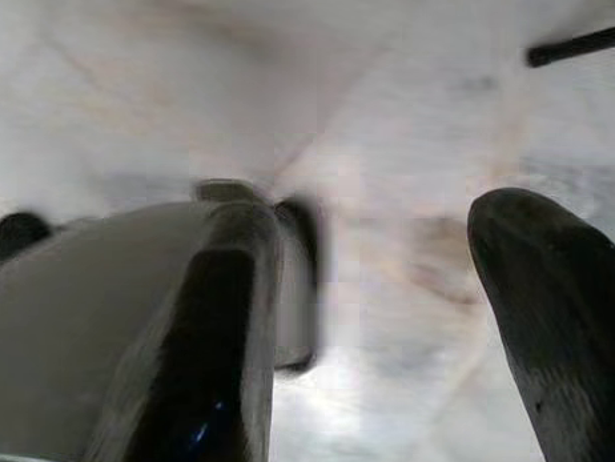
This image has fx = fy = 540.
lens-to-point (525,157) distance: 24.6 inches
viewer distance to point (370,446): 25.3 inches
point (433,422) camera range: 25.3 inches
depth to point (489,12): 23.8 inches
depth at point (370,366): 25.0 inches
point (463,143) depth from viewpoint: 24.4 inches
